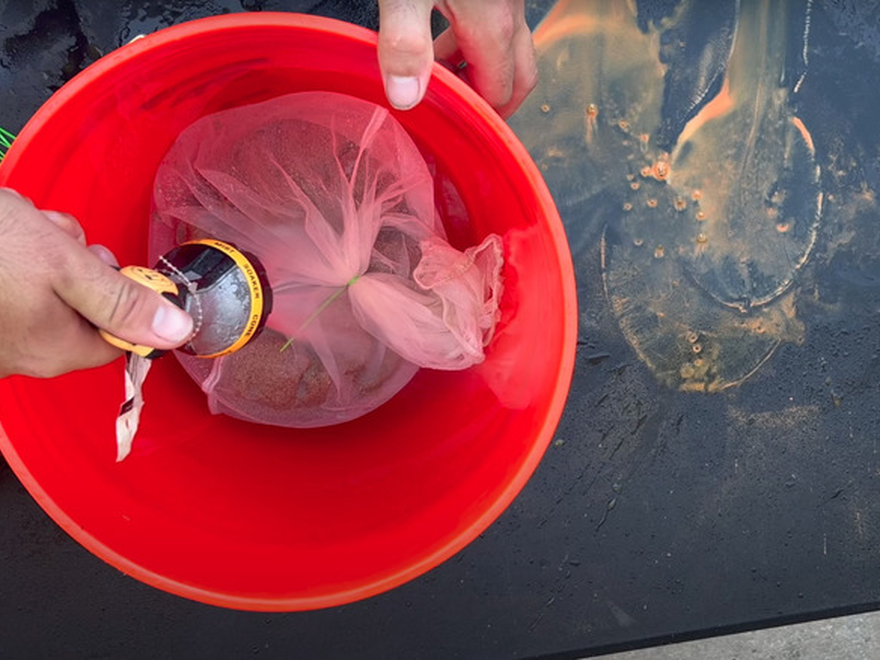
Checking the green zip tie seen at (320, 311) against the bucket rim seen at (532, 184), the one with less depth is the bucket rim.
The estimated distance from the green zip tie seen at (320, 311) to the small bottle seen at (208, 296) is 11.8 cm.
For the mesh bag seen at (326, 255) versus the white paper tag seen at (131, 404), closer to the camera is the white paper tag.
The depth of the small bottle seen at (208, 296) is 52.9 cm.
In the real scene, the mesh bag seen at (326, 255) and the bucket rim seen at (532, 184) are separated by 16.4 cm, point to point.
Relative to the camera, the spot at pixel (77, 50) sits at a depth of 66.8 cm.
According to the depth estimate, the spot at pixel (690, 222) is 70.8 cm from the camera.
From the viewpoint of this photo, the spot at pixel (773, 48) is 70.6 cm away.
